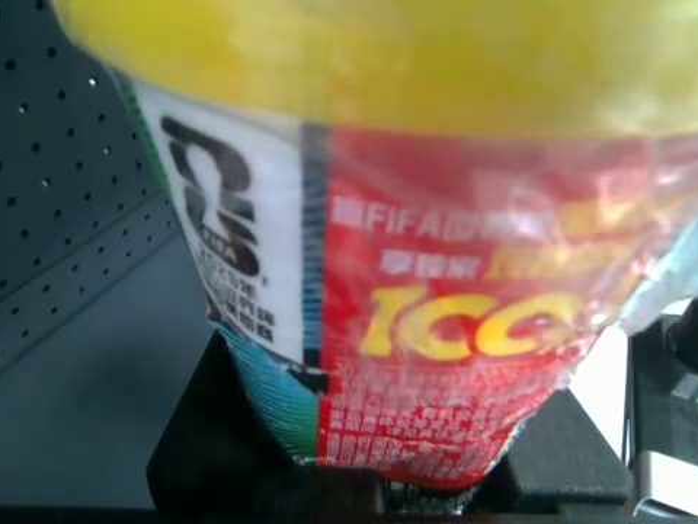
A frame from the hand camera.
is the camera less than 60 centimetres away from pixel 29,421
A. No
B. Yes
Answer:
B. Yes
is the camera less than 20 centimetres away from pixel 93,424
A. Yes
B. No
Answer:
B. No
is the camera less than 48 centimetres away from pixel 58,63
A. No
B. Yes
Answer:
B. Yes
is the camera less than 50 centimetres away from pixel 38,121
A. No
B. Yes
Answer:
B. Yes
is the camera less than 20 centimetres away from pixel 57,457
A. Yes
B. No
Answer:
B. No
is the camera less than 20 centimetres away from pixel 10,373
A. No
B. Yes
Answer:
A. No
